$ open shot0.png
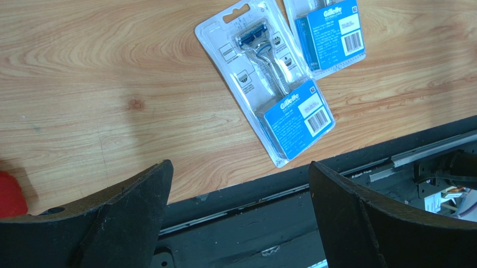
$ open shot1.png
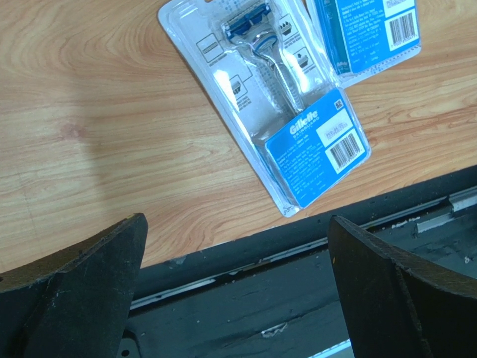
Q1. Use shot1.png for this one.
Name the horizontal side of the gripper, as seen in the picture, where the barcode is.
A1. Right.

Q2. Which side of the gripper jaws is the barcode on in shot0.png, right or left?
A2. Right.

